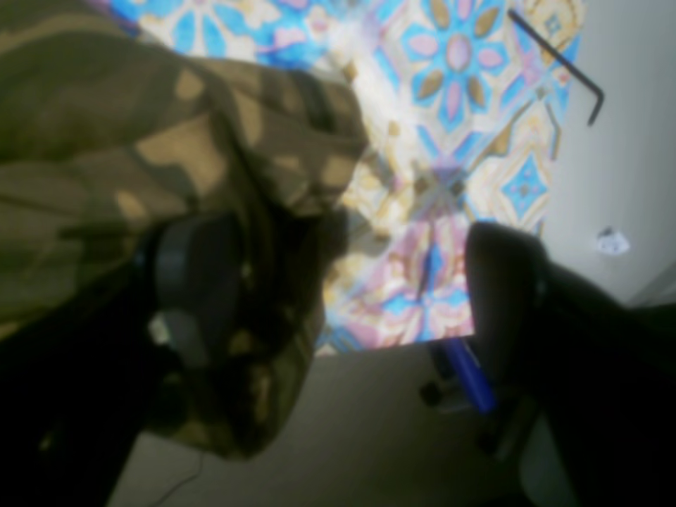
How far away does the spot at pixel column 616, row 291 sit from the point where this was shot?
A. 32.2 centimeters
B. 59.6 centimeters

A

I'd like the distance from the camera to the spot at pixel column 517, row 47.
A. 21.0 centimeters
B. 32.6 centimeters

A

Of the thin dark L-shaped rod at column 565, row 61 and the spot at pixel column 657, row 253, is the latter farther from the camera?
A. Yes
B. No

A

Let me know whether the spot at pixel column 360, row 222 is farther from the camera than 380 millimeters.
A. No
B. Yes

A

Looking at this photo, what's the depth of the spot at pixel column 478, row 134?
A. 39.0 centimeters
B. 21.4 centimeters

B

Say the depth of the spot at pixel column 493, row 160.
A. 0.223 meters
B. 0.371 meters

A

